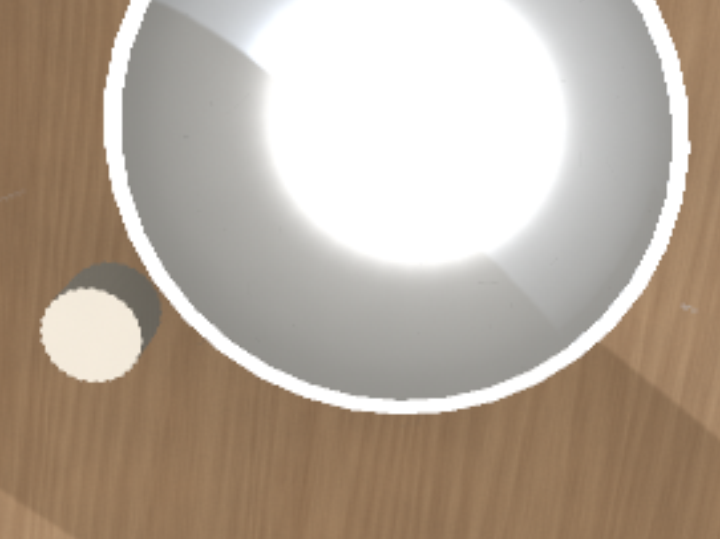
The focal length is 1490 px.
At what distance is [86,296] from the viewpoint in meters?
0.309

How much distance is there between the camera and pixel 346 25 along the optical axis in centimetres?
29.7

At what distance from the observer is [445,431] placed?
0.327 metres

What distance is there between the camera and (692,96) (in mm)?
298

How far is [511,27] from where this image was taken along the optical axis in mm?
293

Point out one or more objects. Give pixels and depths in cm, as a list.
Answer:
- cap (102, 322): 31.0 cm
- bowl (397, 128): 30.3 cm
